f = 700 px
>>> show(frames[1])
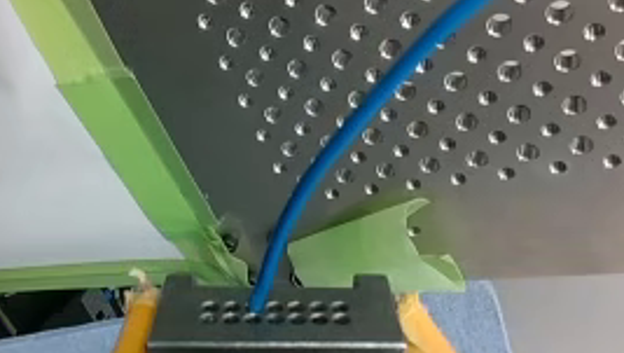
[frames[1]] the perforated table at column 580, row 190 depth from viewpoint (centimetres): 31
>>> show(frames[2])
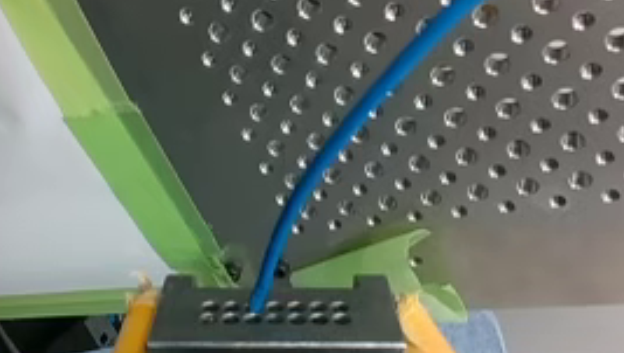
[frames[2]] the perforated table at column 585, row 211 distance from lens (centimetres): 30
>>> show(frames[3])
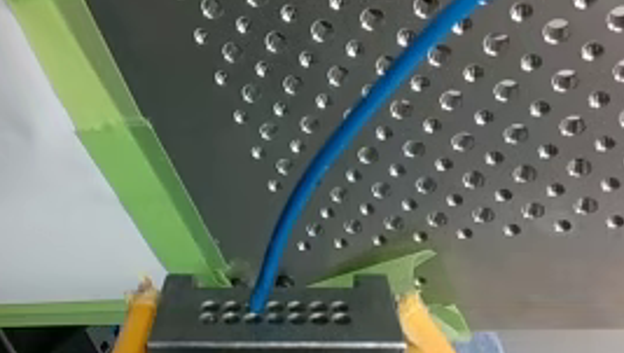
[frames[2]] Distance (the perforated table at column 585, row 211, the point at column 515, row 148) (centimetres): 4
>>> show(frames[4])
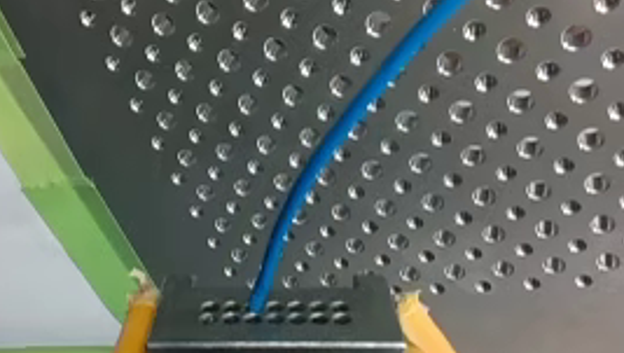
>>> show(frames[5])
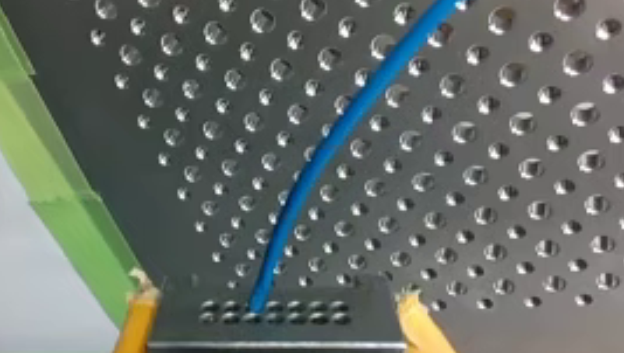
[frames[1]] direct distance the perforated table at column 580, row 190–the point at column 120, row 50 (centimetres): 21
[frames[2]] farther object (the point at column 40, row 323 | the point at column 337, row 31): point at column 40, row 323
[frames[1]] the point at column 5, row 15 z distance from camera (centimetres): 31
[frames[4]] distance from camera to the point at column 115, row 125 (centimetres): 31
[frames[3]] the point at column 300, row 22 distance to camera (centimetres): 28
